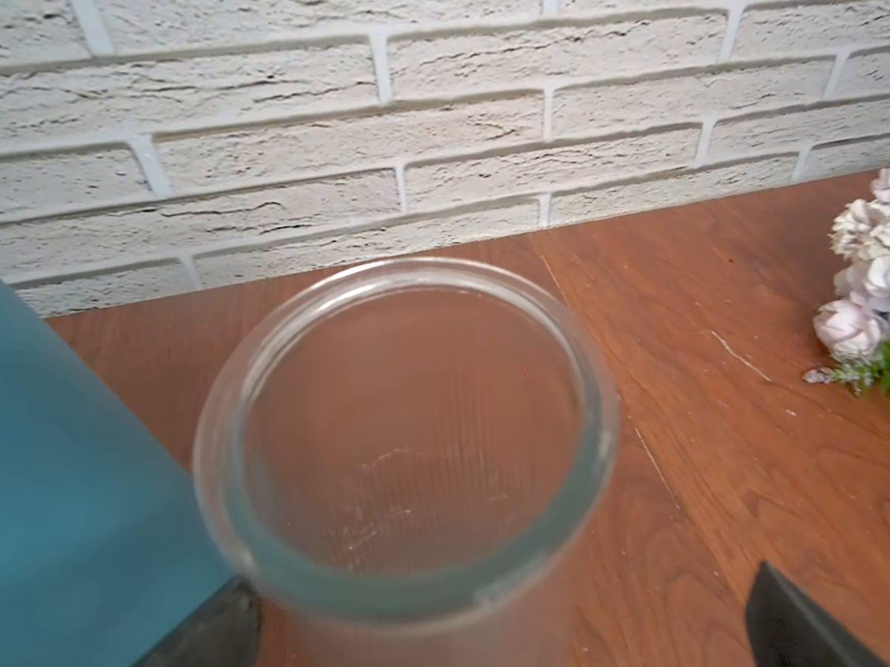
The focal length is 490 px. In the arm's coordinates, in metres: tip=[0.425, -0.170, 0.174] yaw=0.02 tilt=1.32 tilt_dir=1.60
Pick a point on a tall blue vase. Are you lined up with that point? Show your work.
Tall blue vase: pixel (16, 555)
Going straight down, the gripper lands: below the image
Gap right in the image ~ -0.145 m
Gap up in the image ~ 0.026 m
Image right, in the arm's axes = (cos(yaw), sin(yaw)) = (cos(0.02), sin(0.02)) = (1.000, 0.020)
Image up, in the arm's axes = (-sin(yaw), cos(yaw)) = (-0.020, 1.000)
Move = gap right * image right + gap up * image up = -0.145 * (1.000, 0.020) + 0.026 * (-0.020, 1.000) = (-0.146, 0.023) m
Target = tip + move = (0.425, -0.170) + (-0.146, 0.023) = (0.279, -0.147) m
Length of the move = sqrt((-0.146)**2 + 0.023**2) = 0.148 m
Lined up (within 0.02 m)? 0.148 >= 0.02, so no
